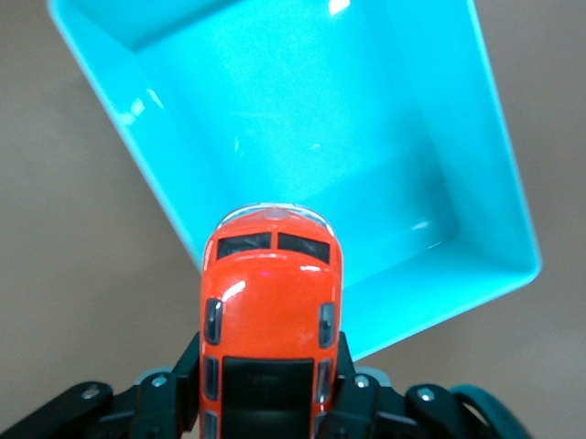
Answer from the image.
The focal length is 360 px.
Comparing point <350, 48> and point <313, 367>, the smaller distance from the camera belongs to point <313, 367>.
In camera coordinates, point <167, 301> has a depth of 369 millimeters.
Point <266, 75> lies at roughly 317 millimeters from the camera.
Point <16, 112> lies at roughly 307 millimeters from the camera.
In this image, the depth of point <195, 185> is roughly 330 millimeters.
